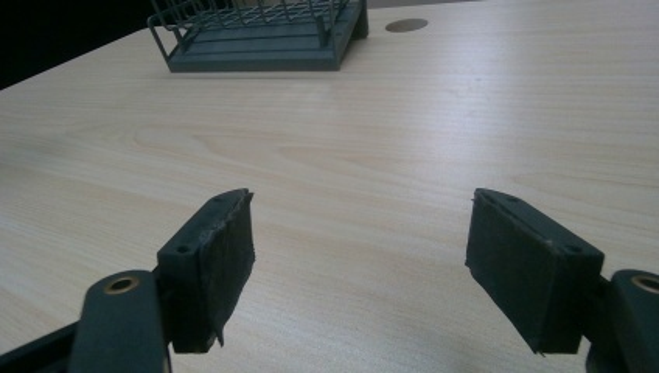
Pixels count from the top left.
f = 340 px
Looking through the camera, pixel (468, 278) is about 14.0 cm away.
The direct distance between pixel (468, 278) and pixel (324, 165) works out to 11.0 cm.
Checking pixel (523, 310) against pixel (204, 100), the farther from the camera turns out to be pixel (204, 100).
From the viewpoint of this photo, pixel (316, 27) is 35.3 cm away.
